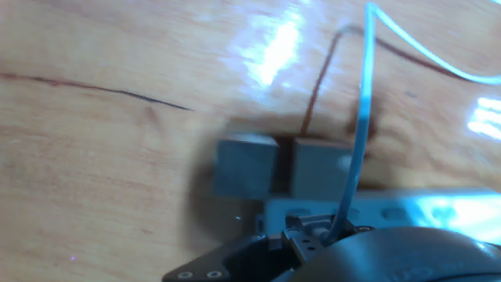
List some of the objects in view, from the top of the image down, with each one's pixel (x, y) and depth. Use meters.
gray block: [245, 163]; 0.284 m
gray block: [320, 168]; 0.288 m

